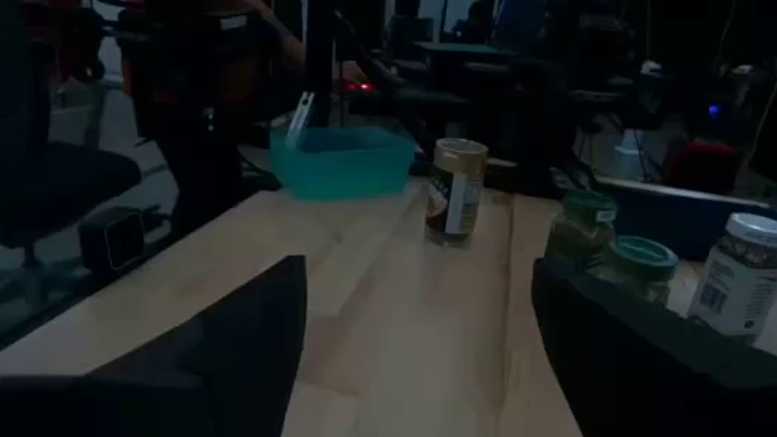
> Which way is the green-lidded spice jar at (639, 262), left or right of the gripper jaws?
I'd say right.
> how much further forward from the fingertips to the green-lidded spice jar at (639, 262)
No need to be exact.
7 inches forward.
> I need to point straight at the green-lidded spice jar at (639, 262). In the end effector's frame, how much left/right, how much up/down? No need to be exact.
You'd move 6 inches right and 4 inches down.
